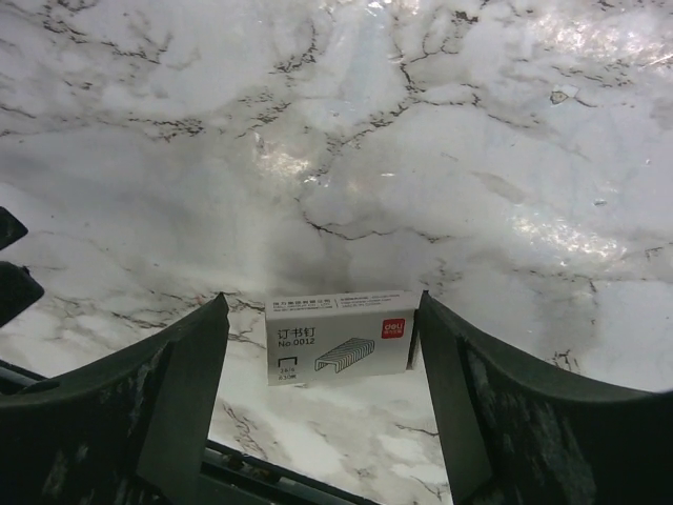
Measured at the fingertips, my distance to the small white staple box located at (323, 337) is 1.0 cm.
